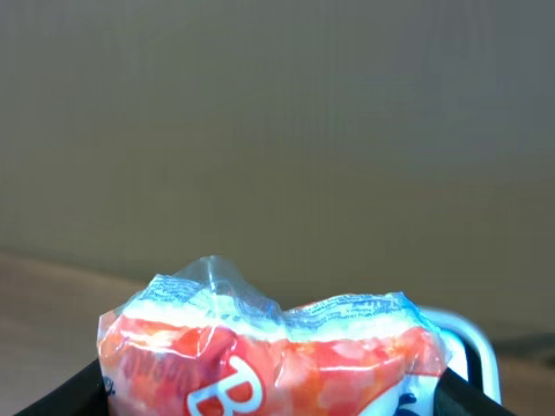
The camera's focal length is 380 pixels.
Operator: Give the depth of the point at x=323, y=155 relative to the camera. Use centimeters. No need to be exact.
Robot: 28 centimeters
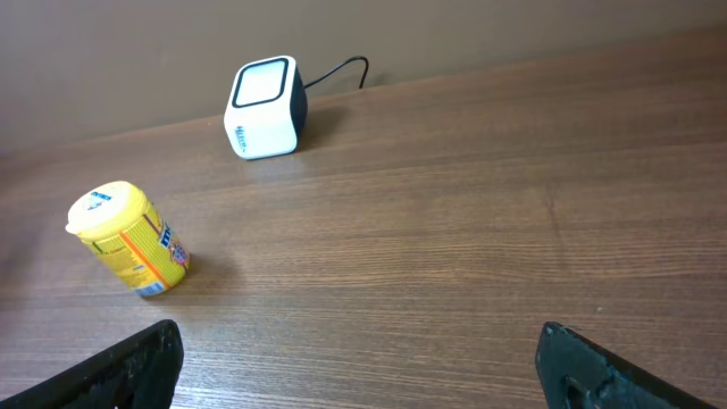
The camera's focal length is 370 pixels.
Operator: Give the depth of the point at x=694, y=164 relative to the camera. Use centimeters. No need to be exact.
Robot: 29 centimeters
